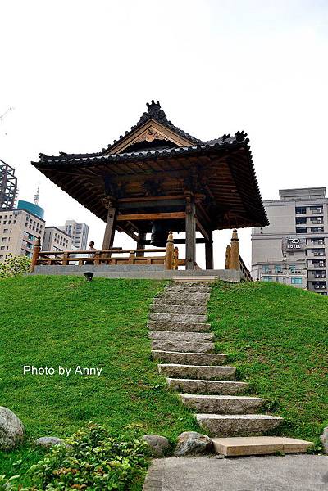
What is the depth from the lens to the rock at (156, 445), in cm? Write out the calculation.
Edges: (142, 440), (168, 440)
True size across the view ≈ 31.0 cm
Size in the image = 168 - 142 = 26 px
Focal length ≈ 370 px
Distance = focal length × true size / size in the image = 370 × 31.0 / 26 = 441.2 cm
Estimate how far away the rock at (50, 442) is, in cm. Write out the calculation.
Edges: (34, 442), (62, 442)
True size across the view ≈ 32.1 cm
Size in the image = 62 - 34 = 28 px
Distance = focal length × true size / size in the image = 370 × 32.1 / 28 = 424.2 cm
